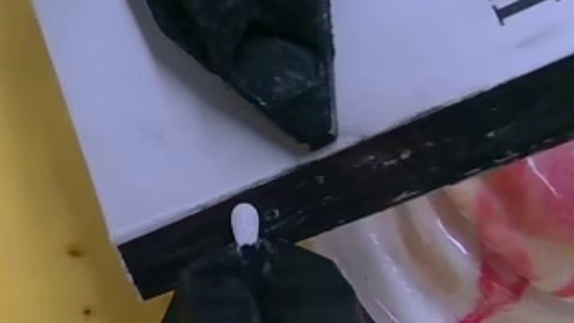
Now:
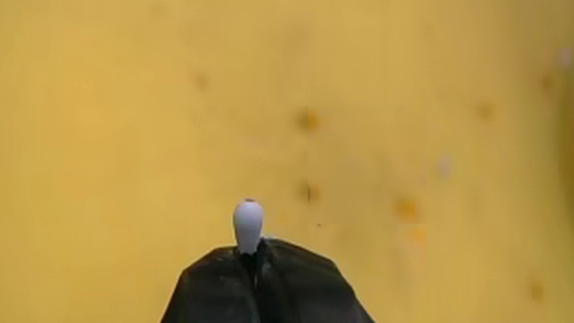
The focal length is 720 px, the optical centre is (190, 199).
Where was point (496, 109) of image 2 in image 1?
hidden
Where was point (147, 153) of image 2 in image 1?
out of view
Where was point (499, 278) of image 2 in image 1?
out of view
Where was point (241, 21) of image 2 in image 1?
[19, 216]
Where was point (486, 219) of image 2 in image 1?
out of view
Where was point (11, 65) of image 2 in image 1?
out of view
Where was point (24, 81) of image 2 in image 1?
out of view
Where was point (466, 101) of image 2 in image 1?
hidden
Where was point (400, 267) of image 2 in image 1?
out of view
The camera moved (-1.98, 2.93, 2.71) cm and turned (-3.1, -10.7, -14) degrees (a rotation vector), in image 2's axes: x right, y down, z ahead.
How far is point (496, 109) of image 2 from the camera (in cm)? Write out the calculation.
Match in image 1: hidden, so can't triangulate
Estimated depth ≈ 17.7 cm
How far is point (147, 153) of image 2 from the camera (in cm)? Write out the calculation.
Match in image 1: out of view, so can't triangulate
Estimated depth ≈ 15.1 cm
